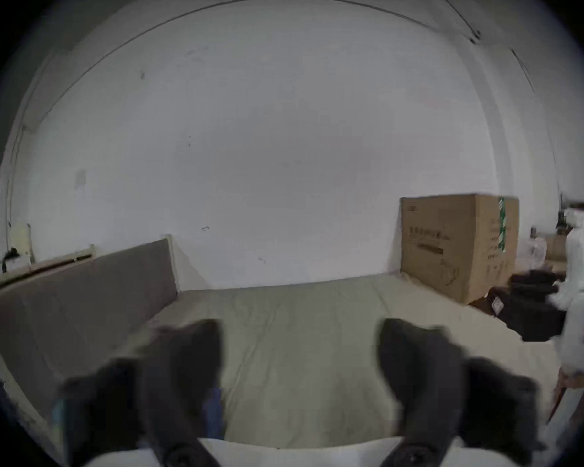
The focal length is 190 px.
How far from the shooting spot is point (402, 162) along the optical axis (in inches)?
42.92

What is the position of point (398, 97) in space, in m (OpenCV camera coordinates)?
(0.767, -1.008, 1.019)

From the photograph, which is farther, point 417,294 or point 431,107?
point 431,107

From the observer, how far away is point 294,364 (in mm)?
466

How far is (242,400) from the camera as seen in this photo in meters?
0.333

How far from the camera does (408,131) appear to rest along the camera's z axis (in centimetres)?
105.9

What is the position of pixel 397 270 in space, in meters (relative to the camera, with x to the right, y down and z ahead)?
(0.718, 0.254, 1.156)

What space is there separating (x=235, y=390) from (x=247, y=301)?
565 mm

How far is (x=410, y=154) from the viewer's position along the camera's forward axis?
1084 mm

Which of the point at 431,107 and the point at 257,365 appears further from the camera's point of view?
the point at 431,107

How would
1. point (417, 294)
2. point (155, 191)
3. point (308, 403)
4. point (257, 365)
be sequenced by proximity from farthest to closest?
point (155, 191)
point (417, 294)
point (257, 365)
point (308, 403)

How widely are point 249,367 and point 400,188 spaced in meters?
1.277

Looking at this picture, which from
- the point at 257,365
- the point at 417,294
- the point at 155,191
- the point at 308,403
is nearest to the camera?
the point at 308,403

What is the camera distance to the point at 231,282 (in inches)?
44.01

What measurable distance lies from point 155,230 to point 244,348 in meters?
0.982

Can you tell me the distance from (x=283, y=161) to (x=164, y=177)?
0.771 metres

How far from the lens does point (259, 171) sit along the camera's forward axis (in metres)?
1.059

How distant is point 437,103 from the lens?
1.025 meters

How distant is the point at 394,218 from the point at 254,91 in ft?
4.048

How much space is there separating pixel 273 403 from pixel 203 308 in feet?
2.117

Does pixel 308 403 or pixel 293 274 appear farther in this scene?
pixel 293 274

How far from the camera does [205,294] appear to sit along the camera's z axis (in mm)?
1024

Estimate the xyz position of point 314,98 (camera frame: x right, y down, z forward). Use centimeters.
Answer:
(13.3, -85.7, 101.3)
